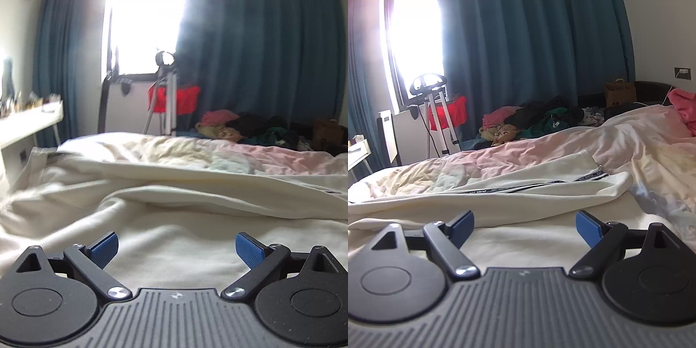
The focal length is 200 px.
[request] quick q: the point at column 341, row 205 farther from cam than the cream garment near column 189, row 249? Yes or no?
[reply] Yes
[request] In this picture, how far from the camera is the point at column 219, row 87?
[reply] Somewhere near 171.8 cm.
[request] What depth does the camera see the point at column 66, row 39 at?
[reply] 170.4 cm, roughly.
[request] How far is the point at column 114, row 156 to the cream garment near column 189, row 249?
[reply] Looks like 39.2 cm.
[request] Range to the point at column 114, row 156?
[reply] 58.2 cm, roughly.
